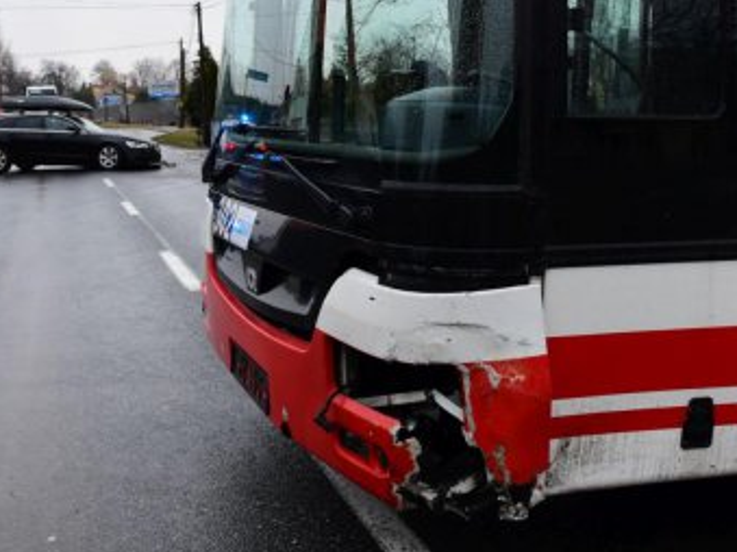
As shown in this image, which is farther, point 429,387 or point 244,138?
point 244,138

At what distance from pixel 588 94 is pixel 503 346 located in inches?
30.0

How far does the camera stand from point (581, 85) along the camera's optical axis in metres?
2.76

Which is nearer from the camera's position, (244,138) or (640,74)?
(640,74)

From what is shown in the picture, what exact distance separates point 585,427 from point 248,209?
153cm

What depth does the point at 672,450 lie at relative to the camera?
3072 mm

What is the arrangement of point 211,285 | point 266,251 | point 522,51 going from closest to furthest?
point 522,51 → point 266,251 → point 211,285

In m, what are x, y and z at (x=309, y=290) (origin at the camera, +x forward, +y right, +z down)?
(3.22, -0.20, 0.05)

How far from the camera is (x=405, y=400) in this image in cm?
301

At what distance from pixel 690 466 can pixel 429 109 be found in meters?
1.38

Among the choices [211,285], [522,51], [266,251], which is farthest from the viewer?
[211,285]

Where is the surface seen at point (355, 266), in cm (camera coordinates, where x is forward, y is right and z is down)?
(294, -4, -3)

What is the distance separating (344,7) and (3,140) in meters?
23.7

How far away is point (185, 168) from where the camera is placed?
88.8 feet

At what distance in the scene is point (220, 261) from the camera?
426cm

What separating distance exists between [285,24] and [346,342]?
55.4 inches

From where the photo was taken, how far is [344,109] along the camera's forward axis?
3.13 m

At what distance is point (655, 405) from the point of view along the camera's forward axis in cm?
301

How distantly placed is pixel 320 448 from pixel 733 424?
4.20 ft

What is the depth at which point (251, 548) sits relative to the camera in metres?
3.44

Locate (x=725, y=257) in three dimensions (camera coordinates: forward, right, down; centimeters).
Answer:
(297, 105, -6)

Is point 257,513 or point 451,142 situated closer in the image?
point 451,142

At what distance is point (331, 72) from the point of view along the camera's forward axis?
3.23 meters
